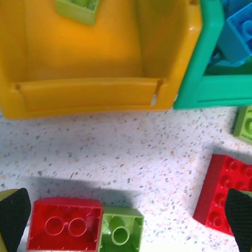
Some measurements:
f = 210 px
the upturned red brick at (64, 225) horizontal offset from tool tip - 4.5 cm to the left
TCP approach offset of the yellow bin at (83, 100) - 6.6 cm
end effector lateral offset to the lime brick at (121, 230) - 0.5 cm to the left
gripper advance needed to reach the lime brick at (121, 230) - 3.4 cm
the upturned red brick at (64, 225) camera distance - 14.5 cm
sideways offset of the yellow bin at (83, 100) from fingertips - 3.1 cm to the left
